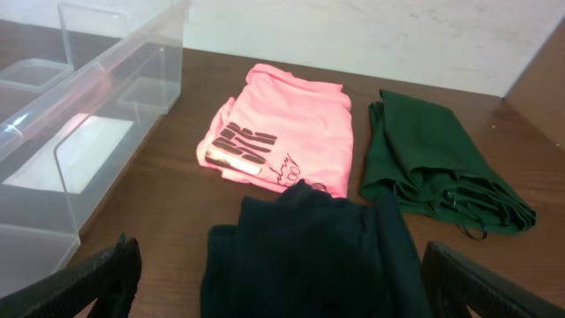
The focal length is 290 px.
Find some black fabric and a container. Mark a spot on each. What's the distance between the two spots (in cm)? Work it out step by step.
Black fabric: pixel (314, 257), depth ~ 24.3 cm
Container: pixel (124, 83), depth ~ 25.8 cm
Gap in the image plane ~ 22.8 cm
Depth gap = 25.8 - 24.3 = 1.5 cm
Distance = sqrt(gap in the image plane**2 + depth gap**2) = sqrt(22.8**2 + 1.5**2) = 22.8 cm
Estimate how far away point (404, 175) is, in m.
0.311
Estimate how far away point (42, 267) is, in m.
0.219
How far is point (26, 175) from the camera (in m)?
0.172
